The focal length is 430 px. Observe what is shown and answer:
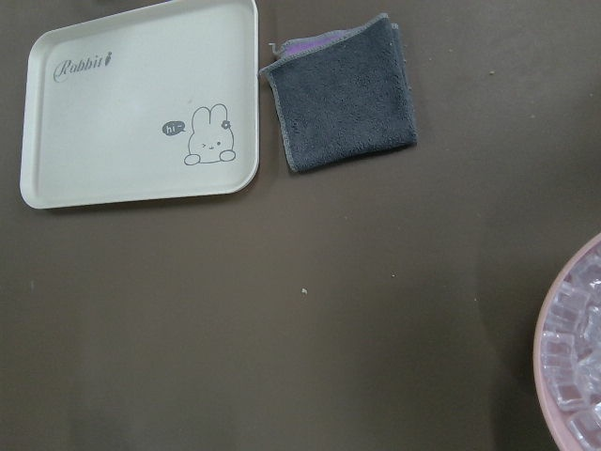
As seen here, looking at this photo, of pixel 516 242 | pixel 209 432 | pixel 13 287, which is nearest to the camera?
pixel 516 242

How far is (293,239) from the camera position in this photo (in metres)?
0.416

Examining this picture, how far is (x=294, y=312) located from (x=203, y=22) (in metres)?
0.327

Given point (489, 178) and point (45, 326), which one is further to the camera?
point (45, 326)

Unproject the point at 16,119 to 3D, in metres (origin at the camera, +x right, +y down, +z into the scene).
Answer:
(-0.360, -0.132, 0.545)

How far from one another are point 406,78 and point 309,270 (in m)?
0.197

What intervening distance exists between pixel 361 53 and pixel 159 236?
27.5cm

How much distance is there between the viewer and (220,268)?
17.17 inches

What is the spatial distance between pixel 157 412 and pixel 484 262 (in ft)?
1.137

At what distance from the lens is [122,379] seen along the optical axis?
0.456m

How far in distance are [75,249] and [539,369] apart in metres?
0.467

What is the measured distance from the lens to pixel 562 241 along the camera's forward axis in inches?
13.69

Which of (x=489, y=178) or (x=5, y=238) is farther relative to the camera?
(x=5, y=238)

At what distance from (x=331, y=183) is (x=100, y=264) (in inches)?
10.77

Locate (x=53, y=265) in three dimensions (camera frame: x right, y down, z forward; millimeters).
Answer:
(-287, 48, 501)

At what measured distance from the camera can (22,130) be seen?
21.28 inches

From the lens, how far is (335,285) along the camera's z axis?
0.399 metres

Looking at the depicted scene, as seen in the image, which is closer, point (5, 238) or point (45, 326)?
point (45, 326)

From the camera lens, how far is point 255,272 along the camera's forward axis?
0.424 meters

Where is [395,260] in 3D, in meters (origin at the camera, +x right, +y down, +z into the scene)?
(0.083, 0.032, 0.385)

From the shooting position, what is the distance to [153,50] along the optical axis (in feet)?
1.610

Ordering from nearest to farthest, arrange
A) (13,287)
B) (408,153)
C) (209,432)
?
(408,153)
(209,432)
(13,287)

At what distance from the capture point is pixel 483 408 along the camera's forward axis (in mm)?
351
